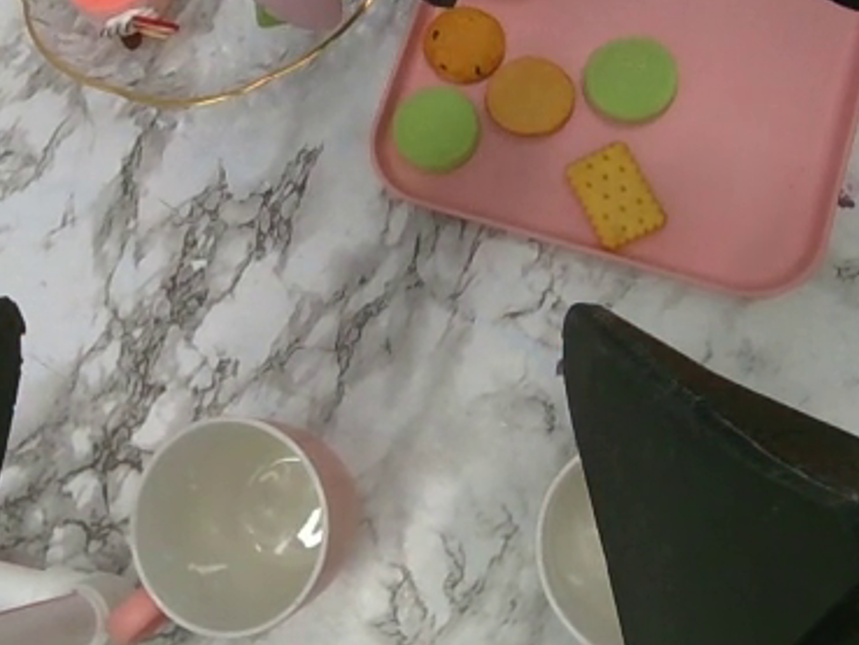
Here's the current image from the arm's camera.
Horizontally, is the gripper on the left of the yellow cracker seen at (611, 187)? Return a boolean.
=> True
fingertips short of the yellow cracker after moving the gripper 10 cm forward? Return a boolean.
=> True
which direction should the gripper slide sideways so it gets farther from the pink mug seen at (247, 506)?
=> Right
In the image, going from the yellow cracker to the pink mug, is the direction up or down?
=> Down
